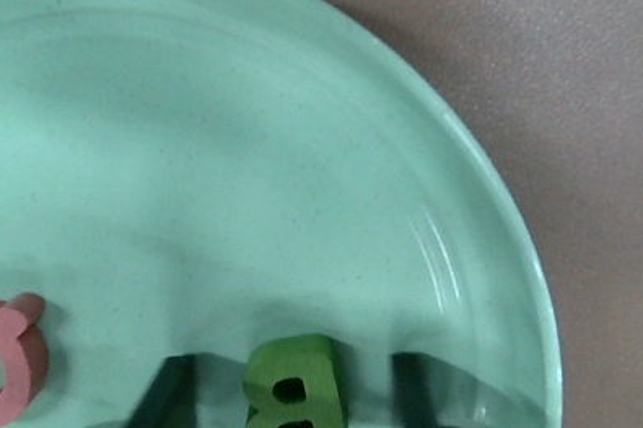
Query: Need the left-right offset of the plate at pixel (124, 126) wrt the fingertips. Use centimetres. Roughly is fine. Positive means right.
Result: -4
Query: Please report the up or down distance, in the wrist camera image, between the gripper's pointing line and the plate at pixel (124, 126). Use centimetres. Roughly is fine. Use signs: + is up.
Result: 7
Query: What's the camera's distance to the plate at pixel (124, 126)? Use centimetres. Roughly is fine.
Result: 14
